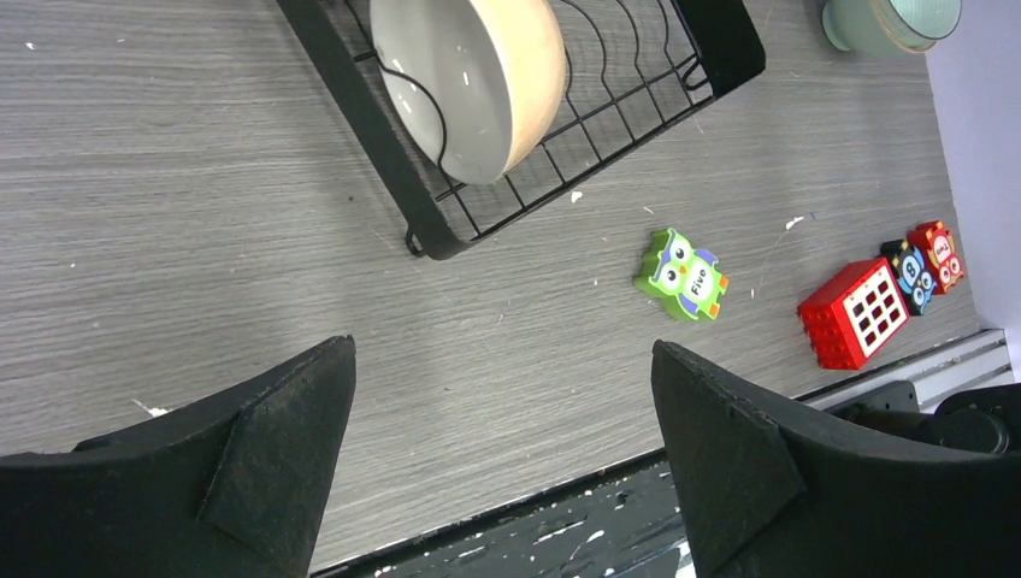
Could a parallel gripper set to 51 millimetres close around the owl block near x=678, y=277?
No.
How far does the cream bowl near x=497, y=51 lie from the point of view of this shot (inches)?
8 inches.
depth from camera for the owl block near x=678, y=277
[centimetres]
38 centimetres.
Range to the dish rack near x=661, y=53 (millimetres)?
401 millimetres.
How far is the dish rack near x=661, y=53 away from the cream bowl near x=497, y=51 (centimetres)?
24 centimetres.
